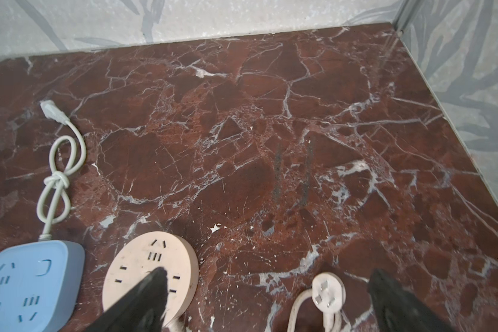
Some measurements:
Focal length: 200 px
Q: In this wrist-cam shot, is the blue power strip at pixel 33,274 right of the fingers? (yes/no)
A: no
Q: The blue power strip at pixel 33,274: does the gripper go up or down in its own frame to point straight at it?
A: Down.
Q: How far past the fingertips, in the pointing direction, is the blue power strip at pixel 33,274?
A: Approximately 0.097 m.
